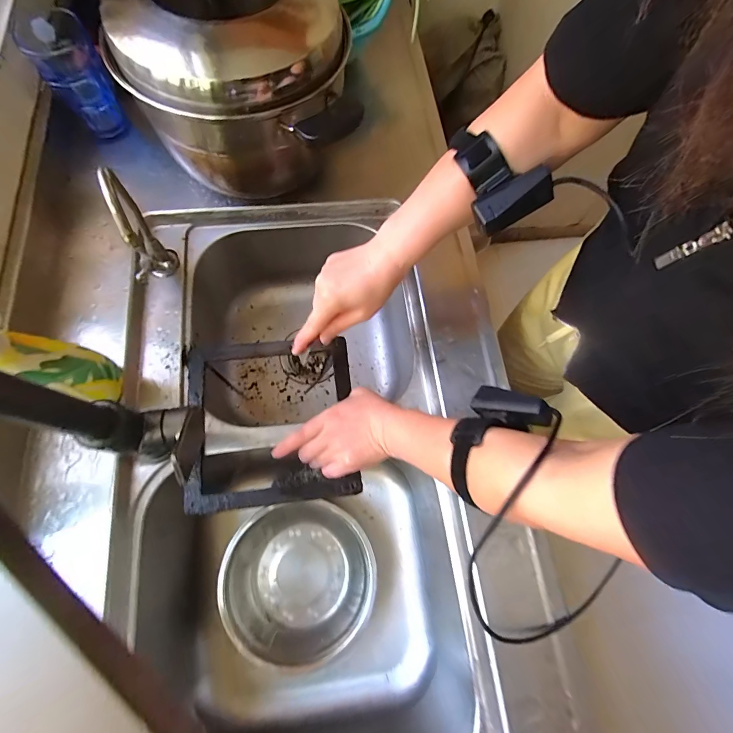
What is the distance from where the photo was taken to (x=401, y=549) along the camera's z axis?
0.59m

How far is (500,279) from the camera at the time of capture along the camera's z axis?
80.2 centimetres

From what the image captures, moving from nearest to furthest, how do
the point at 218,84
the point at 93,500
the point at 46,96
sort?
the point at 218,84 → the point at 93,500 → the point at 46,96

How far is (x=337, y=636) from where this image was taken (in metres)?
0.51

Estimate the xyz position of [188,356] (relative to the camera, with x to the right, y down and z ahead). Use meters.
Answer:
(-0.234, -0.013, 0.490)

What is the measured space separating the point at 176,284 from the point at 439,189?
0.38 meters

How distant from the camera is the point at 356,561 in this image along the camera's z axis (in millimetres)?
566

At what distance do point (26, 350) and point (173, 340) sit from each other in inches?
6.72

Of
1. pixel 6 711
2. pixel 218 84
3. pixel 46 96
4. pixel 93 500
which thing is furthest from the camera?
pixel 46 96

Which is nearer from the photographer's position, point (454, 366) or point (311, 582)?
point (454, 366)

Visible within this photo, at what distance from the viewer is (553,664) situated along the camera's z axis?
39.4cm

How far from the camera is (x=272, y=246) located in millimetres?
596

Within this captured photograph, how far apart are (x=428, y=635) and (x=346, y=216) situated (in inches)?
24.50

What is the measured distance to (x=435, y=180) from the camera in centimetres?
36.7

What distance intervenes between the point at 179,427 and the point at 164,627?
321 millimetres

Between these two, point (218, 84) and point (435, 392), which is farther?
point (435, 392)

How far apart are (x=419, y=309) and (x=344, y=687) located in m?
0.52

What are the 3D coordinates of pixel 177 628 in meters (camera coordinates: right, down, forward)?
(-0.256, 0.354, 0.505)

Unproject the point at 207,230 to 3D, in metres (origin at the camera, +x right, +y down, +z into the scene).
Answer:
(-0.235, -0.201, 0.552)

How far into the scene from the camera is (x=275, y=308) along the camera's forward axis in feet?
2.26

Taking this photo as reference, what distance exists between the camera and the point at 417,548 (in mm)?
586

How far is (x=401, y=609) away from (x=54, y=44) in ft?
2.97

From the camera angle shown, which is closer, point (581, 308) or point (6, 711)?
point (6, 711)
